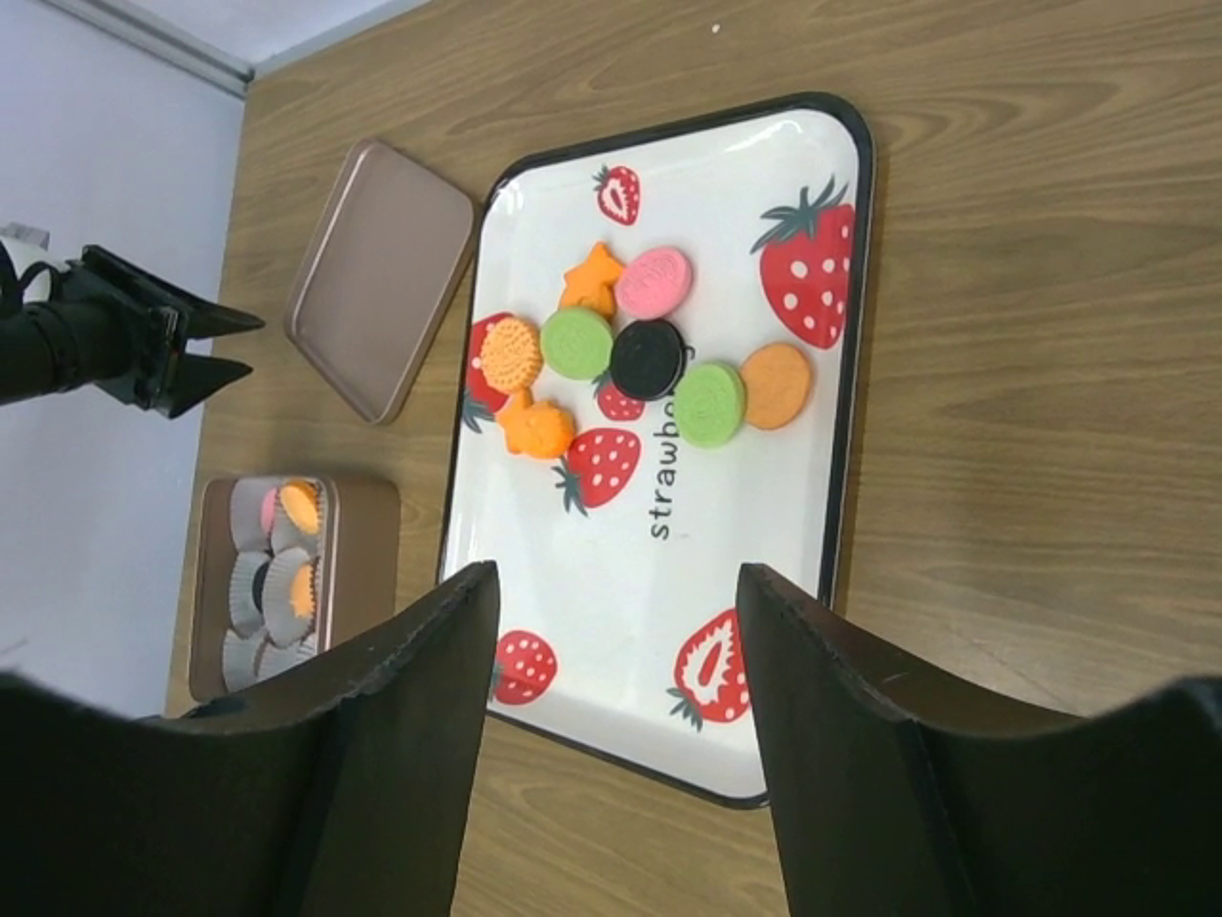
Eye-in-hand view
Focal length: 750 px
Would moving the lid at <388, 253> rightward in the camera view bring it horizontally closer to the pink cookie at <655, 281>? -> yes
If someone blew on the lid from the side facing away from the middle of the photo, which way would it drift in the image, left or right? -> right
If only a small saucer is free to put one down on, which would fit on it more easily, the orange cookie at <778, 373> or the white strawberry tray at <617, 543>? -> the orange cookie
